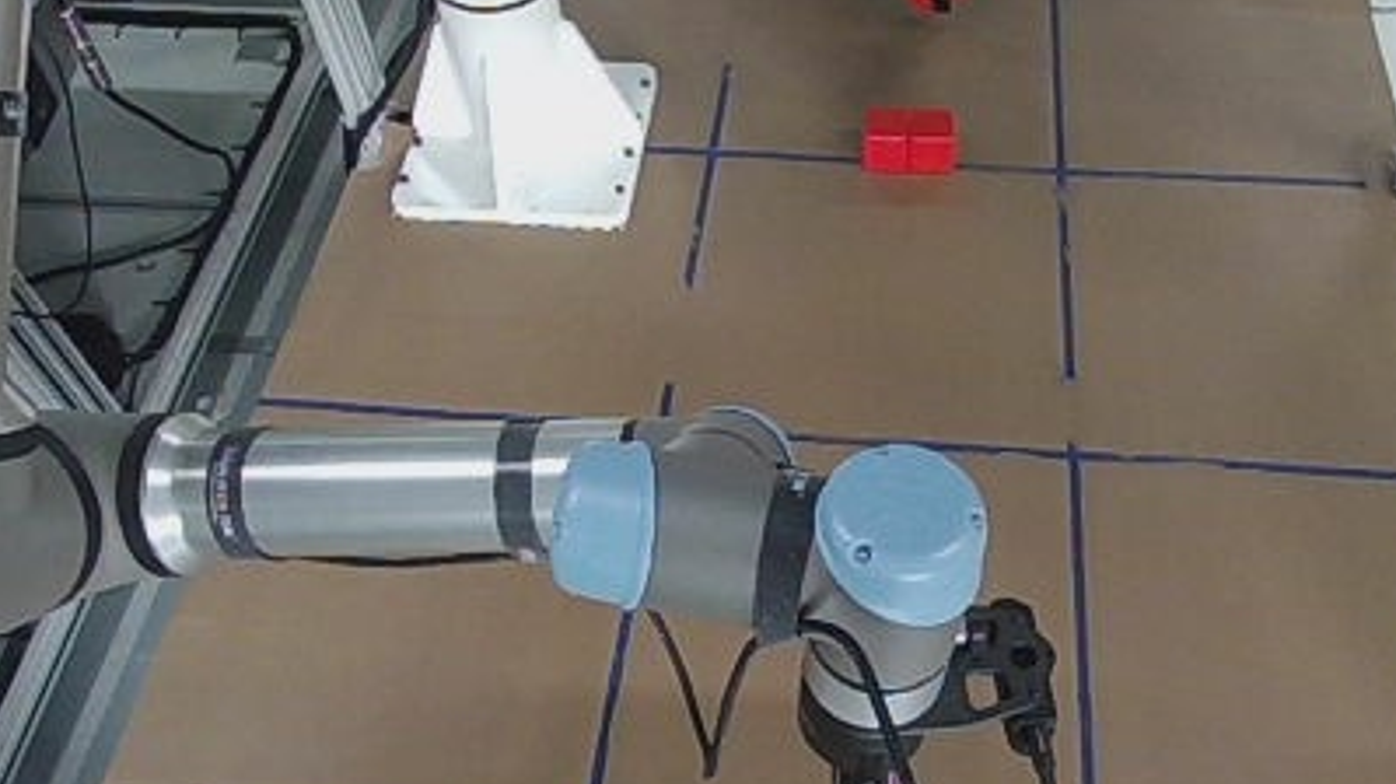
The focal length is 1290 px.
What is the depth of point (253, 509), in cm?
71.5
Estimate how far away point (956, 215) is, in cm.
142.8
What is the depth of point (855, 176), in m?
1.455
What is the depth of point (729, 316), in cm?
134.0
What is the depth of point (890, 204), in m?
1.440
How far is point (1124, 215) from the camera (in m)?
1.428
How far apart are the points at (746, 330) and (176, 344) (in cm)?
140.3
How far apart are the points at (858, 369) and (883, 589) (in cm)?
76.5
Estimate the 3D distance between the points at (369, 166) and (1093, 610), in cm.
94.2
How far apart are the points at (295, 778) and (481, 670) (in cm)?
16.7
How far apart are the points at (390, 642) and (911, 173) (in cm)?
75.6
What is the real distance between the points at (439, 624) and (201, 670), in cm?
20.1
